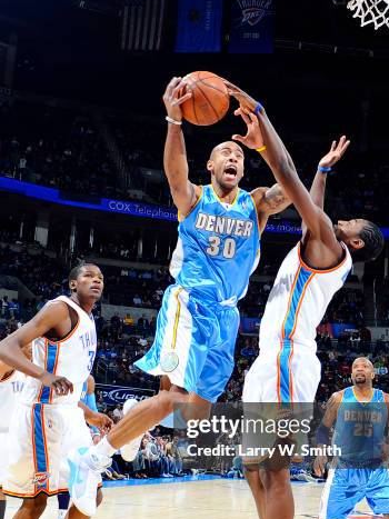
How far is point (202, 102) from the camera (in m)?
4.20
